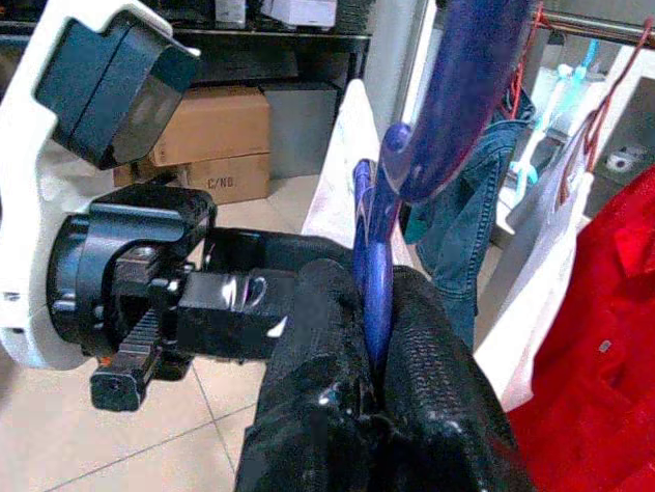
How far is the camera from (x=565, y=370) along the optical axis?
52.7cm

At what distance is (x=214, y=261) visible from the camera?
15.4 cm

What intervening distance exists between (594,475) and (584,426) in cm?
5.3

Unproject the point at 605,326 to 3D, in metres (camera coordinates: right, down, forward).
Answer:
(0.317, 0.092, 0.477)

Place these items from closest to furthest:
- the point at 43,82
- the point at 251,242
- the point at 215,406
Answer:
the point at 43,82 < the point at 251,242 < the point at 215,406

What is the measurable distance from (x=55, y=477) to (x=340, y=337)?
1.038 meters

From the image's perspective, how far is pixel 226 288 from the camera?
116 mm

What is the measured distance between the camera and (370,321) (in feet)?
0.236

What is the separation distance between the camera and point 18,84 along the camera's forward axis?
0.107 metres

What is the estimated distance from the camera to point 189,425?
90.1cm

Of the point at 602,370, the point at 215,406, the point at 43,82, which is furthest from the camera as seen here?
the point at 215,406

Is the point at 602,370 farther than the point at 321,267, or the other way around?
the point at 602,370

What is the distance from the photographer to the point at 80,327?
0.394ft

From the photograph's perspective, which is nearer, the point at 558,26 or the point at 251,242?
the point at 251,242

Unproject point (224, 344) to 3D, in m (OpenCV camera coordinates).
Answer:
(-0.029, 0.028, 0.118)

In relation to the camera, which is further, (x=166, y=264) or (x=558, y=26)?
(x=558, y=26)

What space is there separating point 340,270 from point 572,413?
56.2cm

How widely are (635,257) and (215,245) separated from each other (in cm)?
48.7

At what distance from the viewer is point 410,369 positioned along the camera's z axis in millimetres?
62

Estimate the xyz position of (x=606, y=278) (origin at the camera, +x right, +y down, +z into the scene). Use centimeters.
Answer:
(32.2, 3.8, 48.3)

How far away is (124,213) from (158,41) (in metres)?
0.049

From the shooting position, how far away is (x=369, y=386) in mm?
63

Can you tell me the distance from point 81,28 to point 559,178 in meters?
0.590
